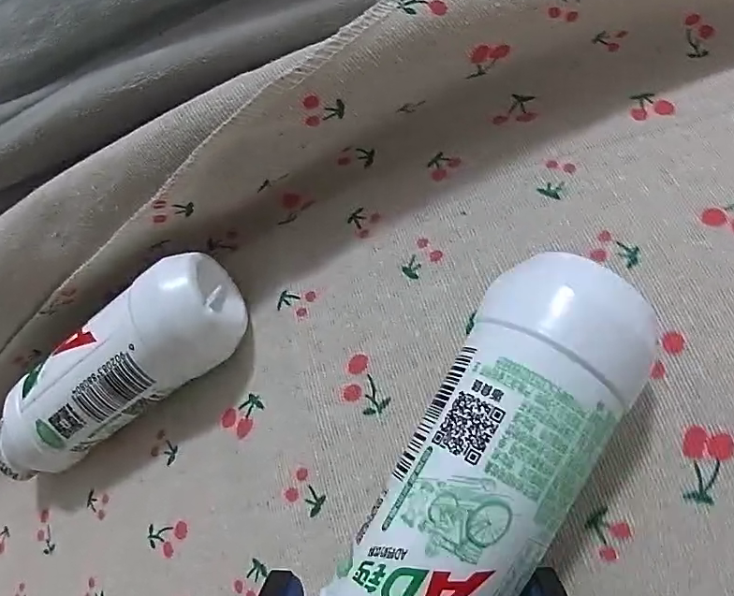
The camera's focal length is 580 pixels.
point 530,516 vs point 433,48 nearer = Point 530,516
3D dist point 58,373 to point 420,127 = 13.9 cm
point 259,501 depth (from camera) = 15.3 cm
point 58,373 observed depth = 16.6 cm
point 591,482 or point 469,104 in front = Point 591,482
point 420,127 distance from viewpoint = 18.4 cm
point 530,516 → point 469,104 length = 13.4 cm
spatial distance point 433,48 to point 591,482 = 11.8 cm
